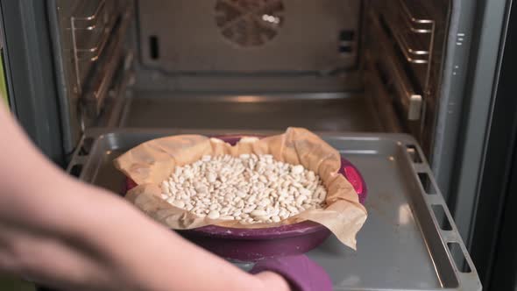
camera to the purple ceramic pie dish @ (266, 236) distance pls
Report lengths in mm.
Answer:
1119 millimeters
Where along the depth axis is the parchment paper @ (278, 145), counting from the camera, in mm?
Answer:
1324 millimeters
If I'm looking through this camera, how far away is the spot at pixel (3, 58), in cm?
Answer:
121.7 centimeters
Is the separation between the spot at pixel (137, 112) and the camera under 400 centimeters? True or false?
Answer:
true
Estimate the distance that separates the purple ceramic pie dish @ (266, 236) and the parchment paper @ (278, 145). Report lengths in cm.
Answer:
22.8 centimeters
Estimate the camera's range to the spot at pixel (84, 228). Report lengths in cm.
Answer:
75.0 centimeters
